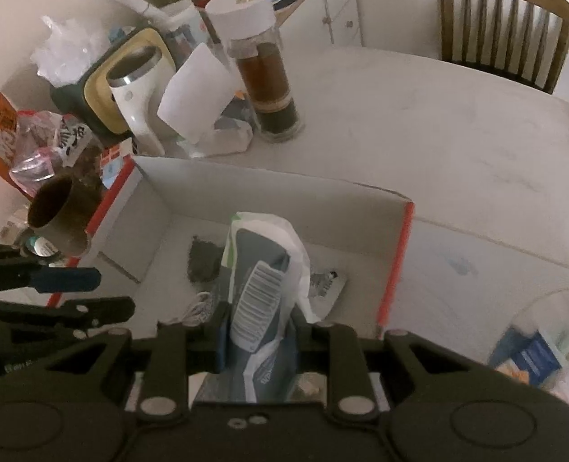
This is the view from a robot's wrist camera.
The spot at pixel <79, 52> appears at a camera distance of 0.360 metres.
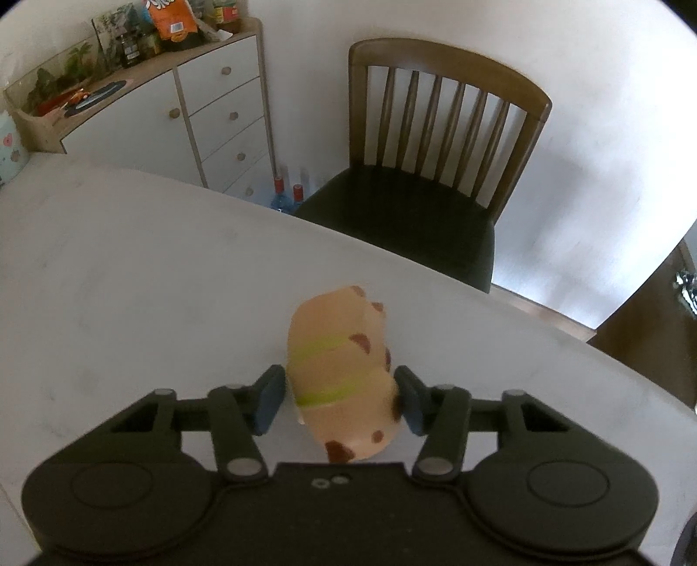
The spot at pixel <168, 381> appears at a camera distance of 0.157 metres.
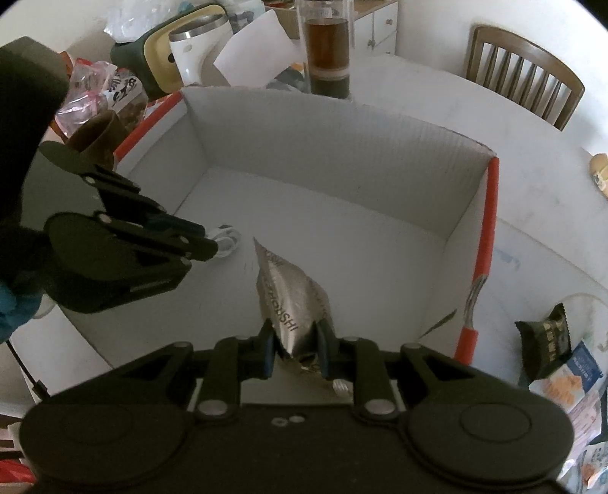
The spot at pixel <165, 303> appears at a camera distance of 0.234 metres.
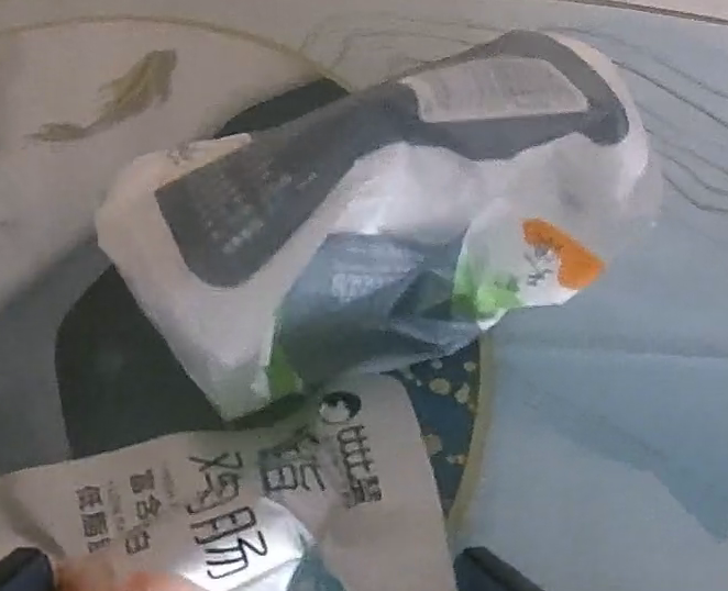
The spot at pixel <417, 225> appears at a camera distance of 0.147 metres.
